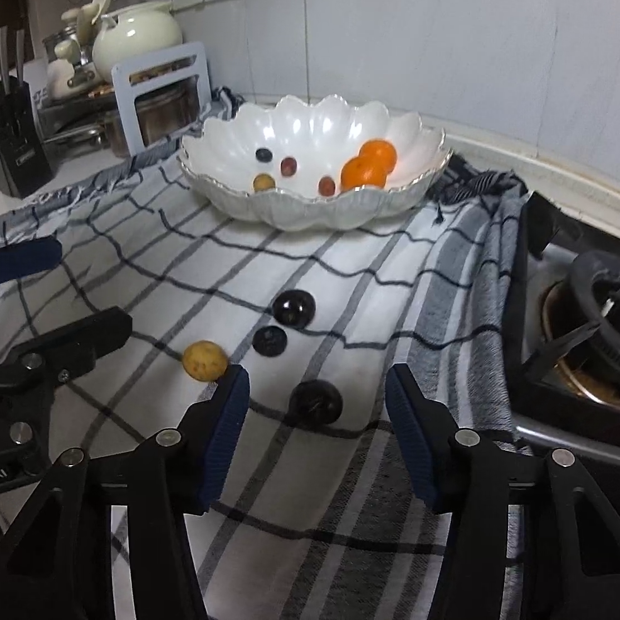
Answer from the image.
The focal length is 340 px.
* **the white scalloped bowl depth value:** 43.0 centimetres.
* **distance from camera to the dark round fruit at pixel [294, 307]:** 22.0 centimetres.
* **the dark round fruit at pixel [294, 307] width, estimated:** 2.8 centimetres.
